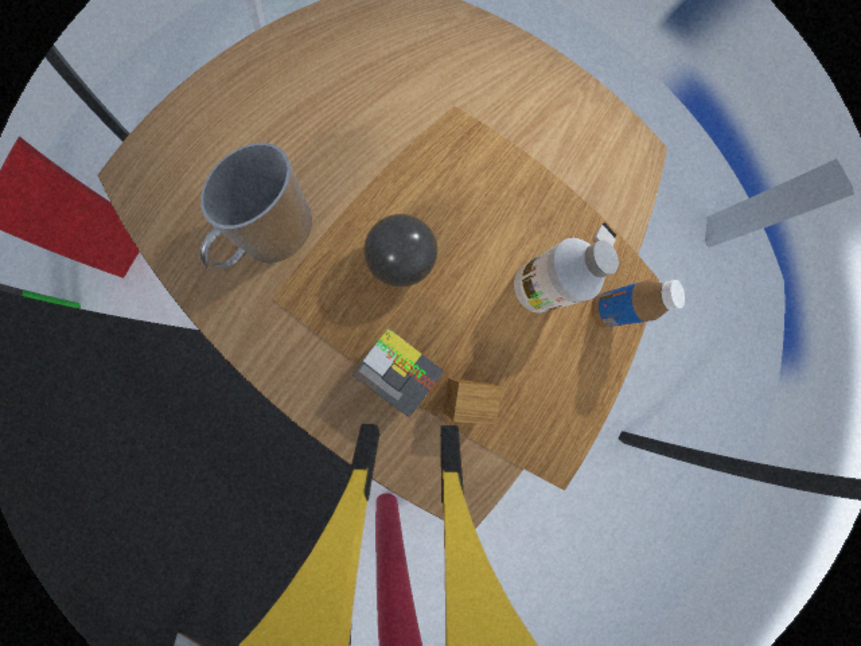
Determine whether the gripper is lined up with the bottle at (x=565, y=275) to a tolerance of 5 cm. Return JSON.
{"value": false}
Would the gripper still be short of the bottle at (x=565, y=275) after advancing 31 cm in the direction it points? Return JSON.
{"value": false}
does the gripper's pointing line pass within 5 cm of the ball
Return JSON.
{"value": true}
How far does the TCP still need to travel forward to reach the level of the block at (x=472, y=401)? Measure in centimetres. Return JSON.
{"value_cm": 11.9}
